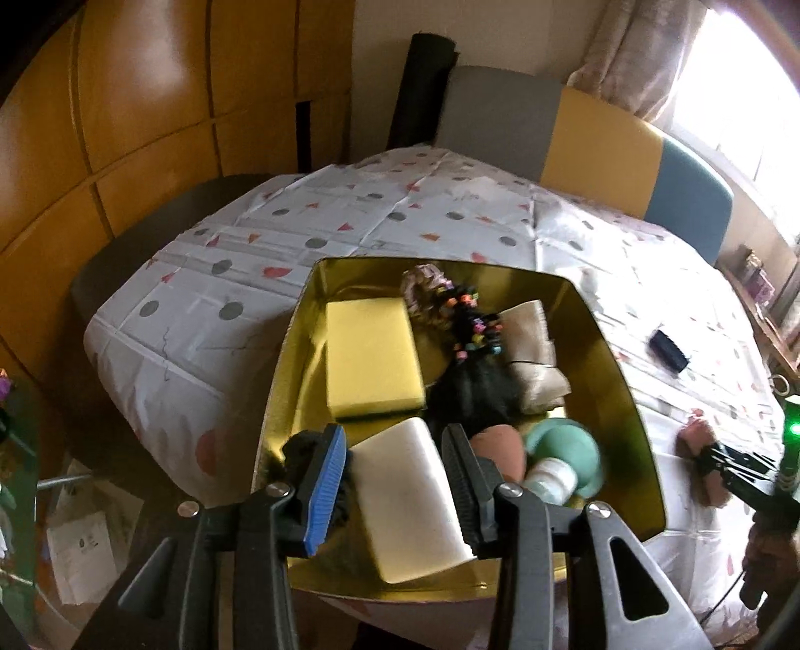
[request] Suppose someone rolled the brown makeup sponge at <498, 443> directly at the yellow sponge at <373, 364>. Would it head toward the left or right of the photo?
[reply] left
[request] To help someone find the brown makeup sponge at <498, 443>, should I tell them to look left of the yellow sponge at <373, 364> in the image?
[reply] no
